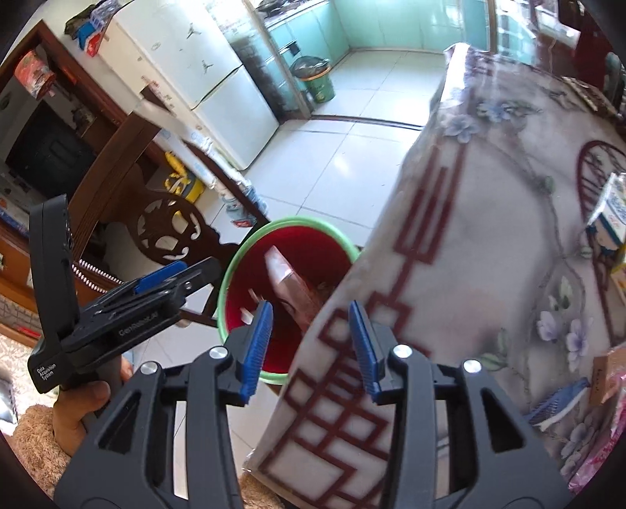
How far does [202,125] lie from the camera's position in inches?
48.40

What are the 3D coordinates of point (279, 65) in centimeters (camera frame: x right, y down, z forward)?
(-20.7, -117.2, 123.6)

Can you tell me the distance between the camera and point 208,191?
5.443 ft

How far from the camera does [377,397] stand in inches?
2.46

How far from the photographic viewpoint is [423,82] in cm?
141.5

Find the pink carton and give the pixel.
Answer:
(284, 274)

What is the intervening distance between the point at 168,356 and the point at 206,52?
1825 millimetres

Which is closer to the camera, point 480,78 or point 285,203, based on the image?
point 480,78

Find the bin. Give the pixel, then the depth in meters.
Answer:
(231, 282), 0.392 meters

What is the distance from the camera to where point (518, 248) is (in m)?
0.173

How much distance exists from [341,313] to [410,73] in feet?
7.076

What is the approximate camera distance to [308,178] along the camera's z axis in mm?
1351

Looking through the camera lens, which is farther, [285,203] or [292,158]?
[292,158]

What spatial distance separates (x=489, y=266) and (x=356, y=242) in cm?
88.5

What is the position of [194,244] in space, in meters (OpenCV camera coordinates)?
(-0.281, -0.002, 0.529)

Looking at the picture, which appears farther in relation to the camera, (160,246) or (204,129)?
(204,129)

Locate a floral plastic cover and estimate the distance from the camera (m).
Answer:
[489,235], 0.191 m

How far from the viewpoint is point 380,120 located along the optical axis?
4.467ft

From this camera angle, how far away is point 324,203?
122.8 centimetres

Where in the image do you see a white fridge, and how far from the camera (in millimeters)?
(204,78), 1050 millimeters

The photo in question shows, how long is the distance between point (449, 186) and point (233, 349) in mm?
257
